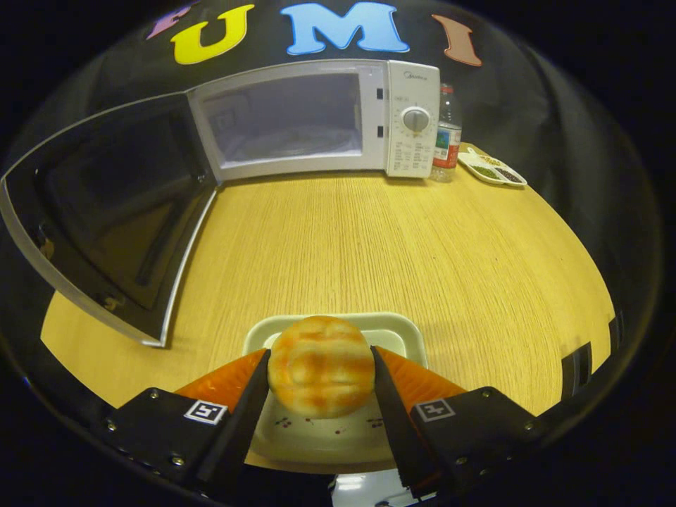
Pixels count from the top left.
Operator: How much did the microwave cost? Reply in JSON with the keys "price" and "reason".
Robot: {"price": null, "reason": "The photo does not show what the microwave cost."}
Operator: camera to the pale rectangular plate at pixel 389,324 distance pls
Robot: 193 mm
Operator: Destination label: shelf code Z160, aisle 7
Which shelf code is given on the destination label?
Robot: The shelf code on the label is Z160.
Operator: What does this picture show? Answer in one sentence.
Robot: It shows a two-fingered gripper holding a bread-like bun over a plate, with an open microwave at the back of a wooden table.
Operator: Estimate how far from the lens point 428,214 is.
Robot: 314 mm
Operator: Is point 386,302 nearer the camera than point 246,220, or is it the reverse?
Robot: Point 386,302
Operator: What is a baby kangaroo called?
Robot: A joey
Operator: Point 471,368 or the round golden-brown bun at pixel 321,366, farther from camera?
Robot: Point 471,368
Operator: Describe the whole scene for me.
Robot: A gripper holds a round, golden-brown bun above a pale rectangular plate on a wooden table. Behind it is a white microwave with its door wide open, with a bottle and a small divided dish to its right. Colourful letters hang on the dark backdrop above.
